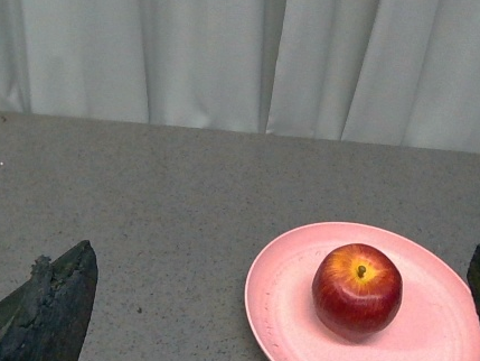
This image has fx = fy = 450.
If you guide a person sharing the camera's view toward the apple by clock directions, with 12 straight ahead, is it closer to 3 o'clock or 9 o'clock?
3 o'clock

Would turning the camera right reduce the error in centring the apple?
yes

